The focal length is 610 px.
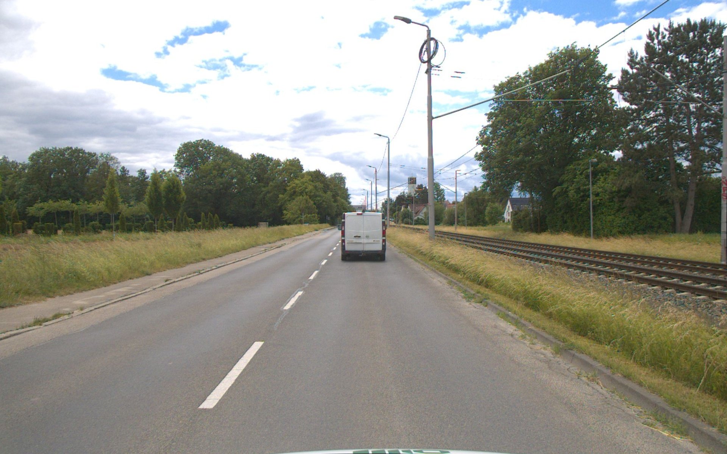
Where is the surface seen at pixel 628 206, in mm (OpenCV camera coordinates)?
(20180, -1222, 47555)

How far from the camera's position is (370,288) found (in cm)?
1455

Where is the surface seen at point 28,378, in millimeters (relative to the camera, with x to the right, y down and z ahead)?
(-3547, 1533, 6352)

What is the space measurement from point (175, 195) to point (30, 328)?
40.4 metres

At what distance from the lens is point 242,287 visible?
48.9 ft

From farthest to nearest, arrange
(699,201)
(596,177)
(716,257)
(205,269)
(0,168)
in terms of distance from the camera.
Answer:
1. (596,177)
2. (699,201)
3. (0,168)
4. (716,257)
5. (205,269)

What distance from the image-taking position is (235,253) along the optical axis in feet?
99.8

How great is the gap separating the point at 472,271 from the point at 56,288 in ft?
32.3

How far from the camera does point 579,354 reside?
707 cm

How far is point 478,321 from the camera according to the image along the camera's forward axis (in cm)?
979

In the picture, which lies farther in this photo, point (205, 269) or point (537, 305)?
point (205, 269)

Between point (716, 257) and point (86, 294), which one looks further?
point (716, 257)

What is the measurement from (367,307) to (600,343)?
15.4 ft

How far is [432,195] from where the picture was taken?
23695mm

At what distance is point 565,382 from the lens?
5.99 meters

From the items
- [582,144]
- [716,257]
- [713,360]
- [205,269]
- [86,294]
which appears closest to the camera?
[713,360]

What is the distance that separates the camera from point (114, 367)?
6.62 m

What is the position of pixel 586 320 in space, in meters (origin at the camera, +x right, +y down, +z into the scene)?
(2.92, 1.25, 8.23)

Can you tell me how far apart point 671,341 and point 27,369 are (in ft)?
22.2

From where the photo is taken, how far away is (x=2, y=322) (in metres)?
9.99

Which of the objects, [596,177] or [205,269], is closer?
[205,269]

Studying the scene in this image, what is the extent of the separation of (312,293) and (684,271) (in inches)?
470

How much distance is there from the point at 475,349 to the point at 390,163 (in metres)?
49.2
